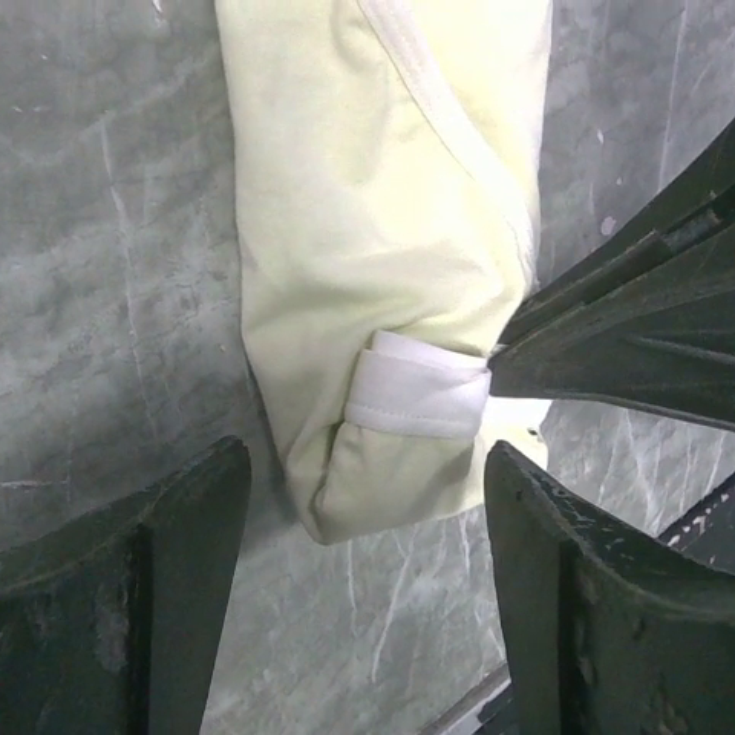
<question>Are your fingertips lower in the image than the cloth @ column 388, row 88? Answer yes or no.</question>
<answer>yes</answer>
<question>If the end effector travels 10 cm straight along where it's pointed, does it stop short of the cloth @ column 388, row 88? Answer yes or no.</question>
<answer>no</answer>
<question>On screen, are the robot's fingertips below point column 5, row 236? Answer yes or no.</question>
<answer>yes</answer>
